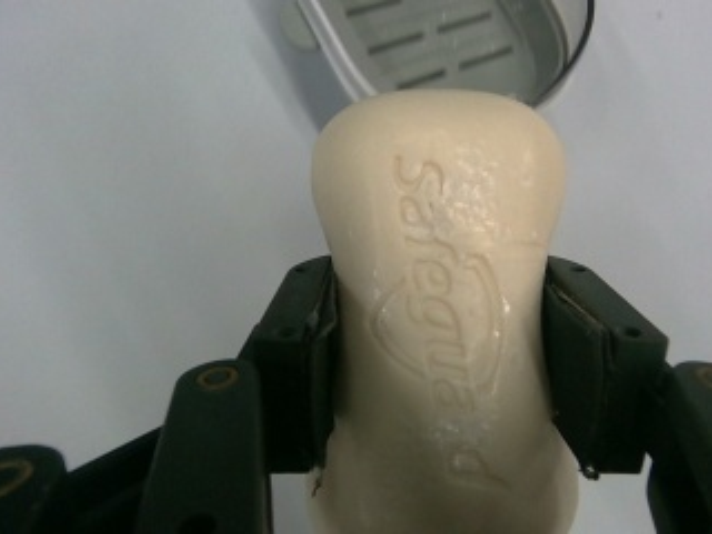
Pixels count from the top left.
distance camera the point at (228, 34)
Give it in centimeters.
21.5
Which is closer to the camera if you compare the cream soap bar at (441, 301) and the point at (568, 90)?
cream soap bar at (441, 301)
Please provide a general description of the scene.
A black two-jawed gripper holds a cream-coloured bar of soap embossed with the word "safeguard" and a shield-like outline. Behind it, a grey container with slots in its base is partly visible on a plain, pale surface.
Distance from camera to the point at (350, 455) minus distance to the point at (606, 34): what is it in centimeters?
-12.3
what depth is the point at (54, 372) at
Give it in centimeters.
20.1
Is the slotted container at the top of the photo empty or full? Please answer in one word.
Empty
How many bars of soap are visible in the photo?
There is one bar of soap visible.
